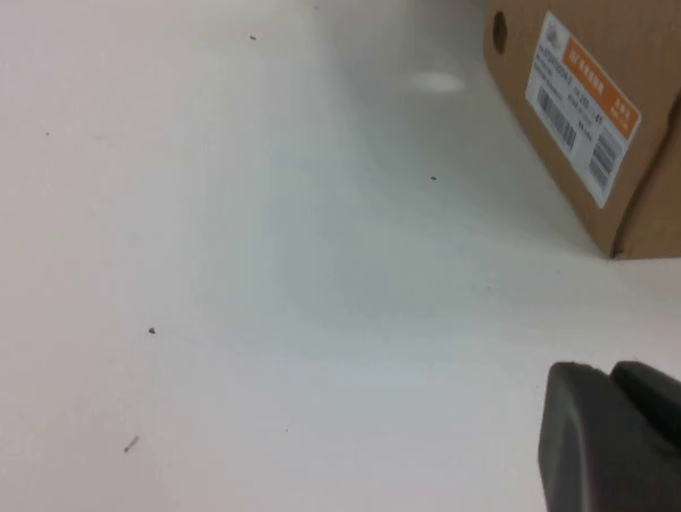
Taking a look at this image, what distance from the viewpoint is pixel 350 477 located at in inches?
9.01

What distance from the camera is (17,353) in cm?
25.9

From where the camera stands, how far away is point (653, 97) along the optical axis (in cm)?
27.8

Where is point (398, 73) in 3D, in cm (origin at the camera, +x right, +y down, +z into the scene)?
(3.7, -11.7, 44.5)

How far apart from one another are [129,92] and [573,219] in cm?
25.7

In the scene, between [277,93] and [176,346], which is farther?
[277,93]

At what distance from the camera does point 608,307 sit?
0.297m

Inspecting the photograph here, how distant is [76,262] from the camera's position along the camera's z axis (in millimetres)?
297

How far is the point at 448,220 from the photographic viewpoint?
33.6cm

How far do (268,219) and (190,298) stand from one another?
0.203 ft

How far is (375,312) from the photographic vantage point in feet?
0.940

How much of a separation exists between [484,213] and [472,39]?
19.9 cm

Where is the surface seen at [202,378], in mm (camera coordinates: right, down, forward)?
(-51, 45, 255)

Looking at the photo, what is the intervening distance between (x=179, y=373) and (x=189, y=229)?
0.276 ft

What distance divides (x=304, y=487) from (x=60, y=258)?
0.493 ft

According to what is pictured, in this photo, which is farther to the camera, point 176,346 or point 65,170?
point 65,170

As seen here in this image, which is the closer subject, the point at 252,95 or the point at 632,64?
the point at 632,64

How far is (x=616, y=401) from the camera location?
0.310 feet

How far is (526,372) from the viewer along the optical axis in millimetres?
267

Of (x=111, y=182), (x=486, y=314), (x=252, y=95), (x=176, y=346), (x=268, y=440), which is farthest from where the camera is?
(x=252, y=95)

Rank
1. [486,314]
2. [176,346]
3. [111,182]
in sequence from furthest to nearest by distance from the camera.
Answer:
[111,182]
[486,314]
[176,346]

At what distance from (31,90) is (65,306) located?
179 mm

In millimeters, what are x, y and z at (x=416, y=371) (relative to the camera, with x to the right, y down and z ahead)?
(29, 45, 264)
